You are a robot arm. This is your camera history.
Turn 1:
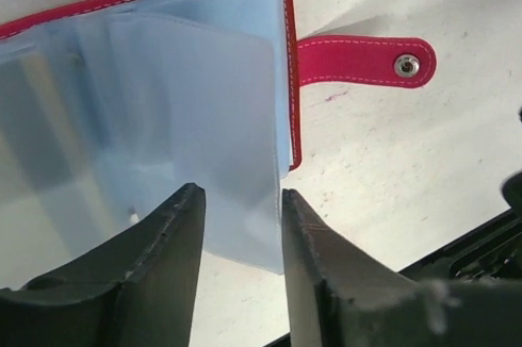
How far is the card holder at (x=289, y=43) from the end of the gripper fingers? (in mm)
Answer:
about 64 mm
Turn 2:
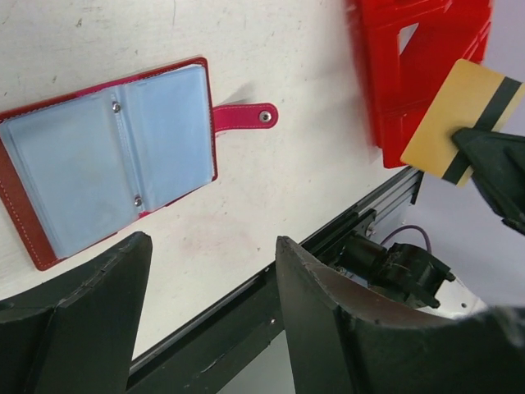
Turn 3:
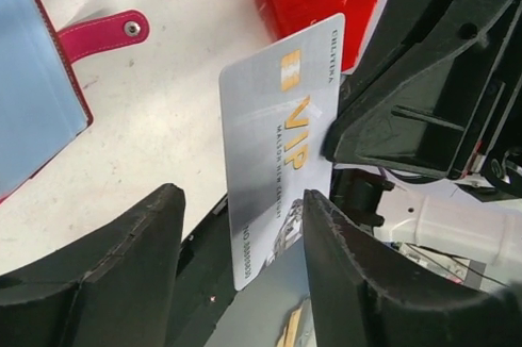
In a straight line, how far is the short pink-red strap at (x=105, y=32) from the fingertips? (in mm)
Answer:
about 180 mm
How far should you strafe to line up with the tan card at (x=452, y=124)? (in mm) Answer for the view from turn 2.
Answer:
179 mm to the right
